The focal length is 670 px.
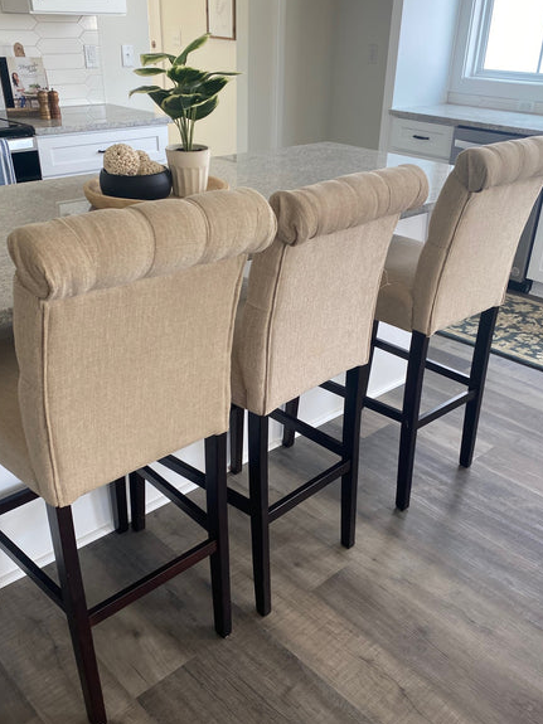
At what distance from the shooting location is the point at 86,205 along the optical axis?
1724 millimetres

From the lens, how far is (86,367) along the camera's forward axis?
1.13m

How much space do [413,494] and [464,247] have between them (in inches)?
35.2

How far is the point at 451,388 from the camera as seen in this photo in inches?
117

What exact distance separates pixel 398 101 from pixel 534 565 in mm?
3339

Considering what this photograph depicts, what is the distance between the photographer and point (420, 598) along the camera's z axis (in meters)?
1.88

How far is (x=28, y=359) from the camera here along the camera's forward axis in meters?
1.08

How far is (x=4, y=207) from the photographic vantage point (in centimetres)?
177

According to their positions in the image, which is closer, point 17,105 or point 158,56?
point 158,56

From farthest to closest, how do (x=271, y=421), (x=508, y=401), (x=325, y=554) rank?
(x=508, y=401)
(x=271, y=421)
(x=325, y=554)

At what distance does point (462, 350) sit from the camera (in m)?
3.38

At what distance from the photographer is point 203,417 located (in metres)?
1.42

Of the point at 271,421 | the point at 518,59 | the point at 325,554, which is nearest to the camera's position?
the point at 325,554

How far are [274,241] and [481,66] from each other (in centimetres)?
393

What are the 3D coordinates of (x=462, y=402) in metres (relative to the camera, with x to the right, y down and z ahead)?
(0.65, 0.14, 2.27)

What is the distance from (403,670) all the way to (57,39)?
12.4 feet

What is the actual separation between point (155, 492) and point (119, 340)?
1134 mm

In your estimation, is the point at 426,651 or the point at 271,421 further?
the point at 271,421

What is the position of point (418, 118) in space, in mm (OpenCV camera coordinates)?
(921, -1514, 4225)

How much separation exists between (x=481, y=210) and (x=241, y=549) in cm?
122

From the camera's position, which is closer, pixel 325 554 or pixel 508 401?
pixel 325 554

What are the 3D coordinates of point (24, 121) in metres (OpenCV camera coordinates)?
(-1.26, -1.22, 3.51)

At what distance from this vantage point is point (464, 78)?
4596mm
